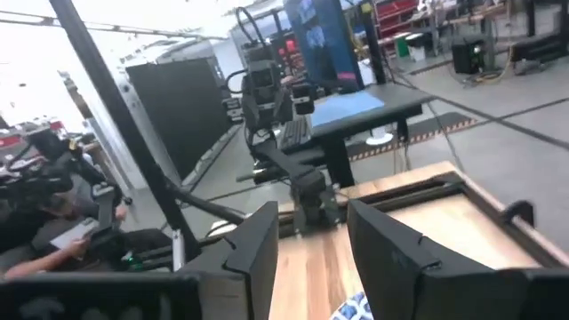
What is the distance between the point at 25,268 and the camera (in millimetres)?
1498

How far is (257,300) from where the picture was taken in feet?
0.223

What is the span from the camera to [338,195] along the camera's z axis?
86.7 centimetres

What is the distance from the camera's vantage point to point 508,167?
2.157m

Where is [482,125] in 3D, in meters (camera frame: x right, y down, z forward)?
(2.005, -0.367, 2.919)

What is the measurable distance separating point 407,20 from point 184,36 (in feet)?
14.270

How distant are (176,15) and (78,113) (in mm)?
2302

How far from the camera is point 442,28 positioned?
17.614ft

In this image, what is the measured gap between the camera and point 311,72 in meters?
1.364

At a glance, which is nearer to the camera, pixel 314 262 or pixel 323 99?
pixel 314 262

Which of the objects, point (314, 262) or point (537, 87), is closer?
point (314, 262)

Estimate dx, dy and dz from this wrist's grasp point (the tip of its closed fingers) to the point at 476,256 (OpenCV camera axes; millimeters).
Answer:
(342, 156, 417)

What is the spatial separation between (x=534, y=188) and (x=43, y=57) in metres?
5.002

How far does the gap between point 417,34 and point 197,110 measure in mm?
4532

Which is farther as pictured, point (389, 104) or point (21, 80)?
point (21, 80)

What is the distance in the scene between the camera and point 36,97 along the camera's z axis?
11.604 feet

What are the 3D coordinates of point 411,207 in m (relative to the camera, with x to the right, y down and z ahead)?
(0.314, 0.114, 0.720)

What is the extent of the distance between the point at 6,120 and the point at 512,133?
5523 millimetres

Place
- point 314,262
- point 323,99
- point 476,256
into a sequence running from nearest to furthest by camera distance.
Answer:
point 476,256 < point 314,262 < point 323,99

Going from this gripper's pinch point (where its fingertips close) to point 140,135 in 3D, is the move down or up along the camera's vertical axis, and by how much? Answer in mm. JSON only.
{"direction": "up", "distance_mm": 81}

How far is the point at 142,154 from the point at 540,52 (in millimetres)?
5118

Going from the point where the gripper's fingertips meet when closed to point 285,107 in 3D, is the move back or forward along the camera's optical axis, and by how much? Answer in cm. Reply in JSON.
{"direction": "forward", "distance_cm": 46.3}

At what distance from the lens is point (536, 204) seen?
1733 millimetres

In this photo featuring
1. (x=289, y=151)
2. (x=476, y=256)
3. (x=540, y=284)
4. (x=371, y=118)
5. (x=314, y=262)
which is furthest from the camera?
(x=289, y=151)

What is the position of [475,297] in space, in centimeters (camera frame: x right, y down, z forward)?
(2.9, 2.1, 4.4)

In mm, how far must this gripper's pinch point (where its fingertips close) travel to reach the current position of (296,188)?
629

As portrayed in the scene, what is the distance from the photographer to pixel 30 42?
3.331m
